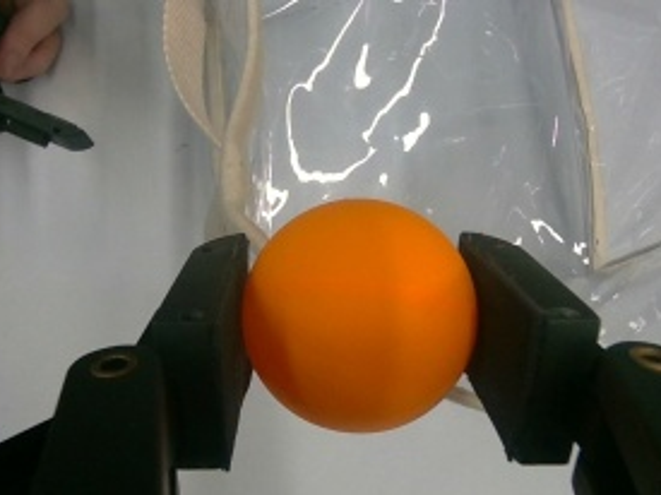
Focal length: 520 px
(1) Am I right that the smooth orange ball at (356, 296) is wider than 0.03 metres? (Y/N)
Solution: Y.
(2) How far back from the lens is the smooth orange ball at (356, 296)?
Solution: The smooth orange ball at (356, 296) sits about 4 inches away.
